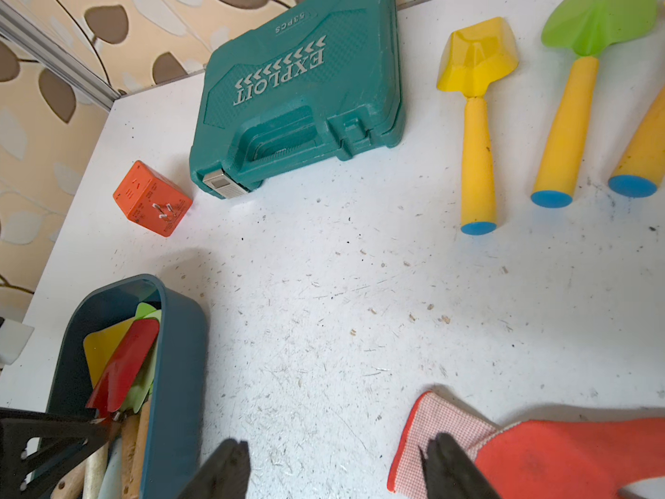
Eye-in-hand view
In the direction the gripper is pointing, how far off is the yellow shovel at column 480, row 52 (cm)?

26 cm from the fingertips.

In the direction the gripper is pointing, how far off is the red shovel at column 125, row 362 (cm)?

19 cm from the fingertips.

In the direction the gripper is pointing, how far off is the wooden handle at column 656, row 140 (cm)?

15 cm from the fingertips.

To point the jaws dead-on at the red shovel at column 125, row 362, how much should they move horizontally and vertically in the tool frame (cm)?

The alignment correction needed for the red shovel at column 125, row 362 in the gripper's frame is 21 cm to the left and 13 cm down.

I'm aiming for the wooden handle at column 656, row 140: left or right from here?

That's right.

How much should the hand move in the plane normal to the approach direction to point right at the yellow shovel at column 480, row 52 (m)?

It's 0.13 m to the right and 0.13 m up in the gripper's frame.

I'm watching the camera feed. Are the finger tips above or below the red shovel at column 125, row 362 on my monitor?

In the image, the finger tips are below the red shovel at column 125, row 362.

